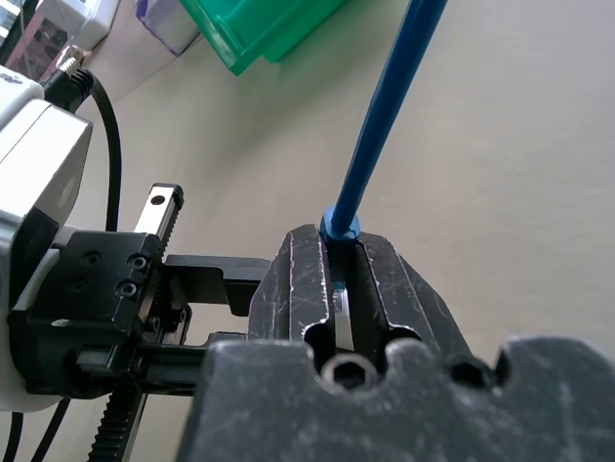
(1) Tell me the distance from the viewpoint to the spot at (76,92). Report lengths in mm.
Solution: 114 millimeters
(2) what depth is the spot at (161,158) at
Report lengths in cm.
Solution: 31.0 centimeters
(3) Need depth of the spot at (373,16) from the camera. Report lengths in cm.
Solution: 20.5 centimeters
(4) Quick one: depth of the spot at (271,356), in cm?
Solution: 4.9 centimeters
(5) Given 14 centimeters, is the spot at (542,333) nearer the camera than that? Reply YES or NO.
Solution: YES
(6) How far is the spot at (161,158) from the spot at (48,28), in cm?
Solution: 72.8 centimeters
